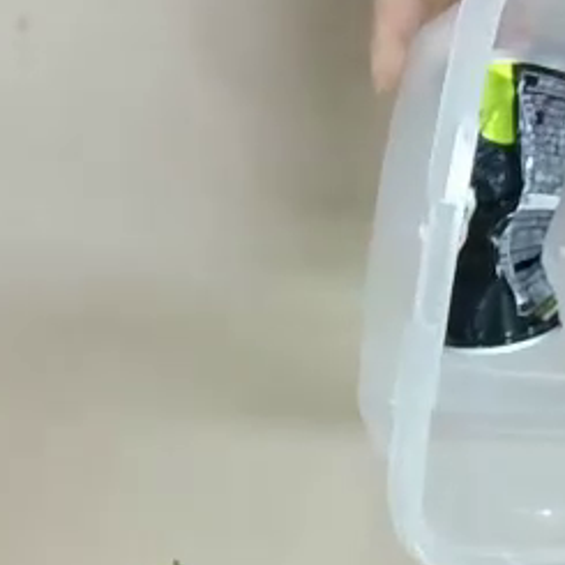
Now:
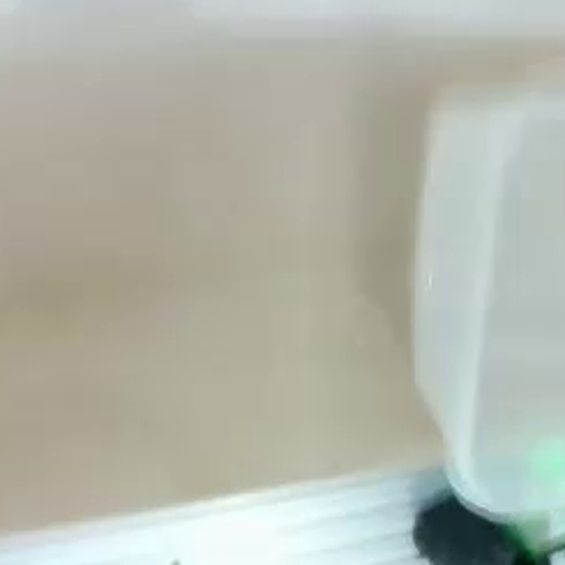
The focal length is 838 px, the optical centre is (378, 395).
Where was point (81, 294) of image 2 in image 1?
out of view
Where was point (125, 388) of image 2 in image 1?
out of view
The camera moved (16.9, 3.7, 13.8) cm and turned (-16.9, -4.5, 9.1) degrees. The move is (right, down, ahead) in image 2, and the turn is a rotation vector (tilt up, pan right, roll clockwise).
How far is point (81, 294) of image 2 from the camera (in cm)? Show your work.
Same point in image 1: out of view, so can't triangulate
Depth ≈ 37.4 cm
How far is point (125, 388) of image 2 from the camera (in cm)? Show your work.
Same point in image 1: out of view, so can't triangulate
Depth ≈ 40.3 cm
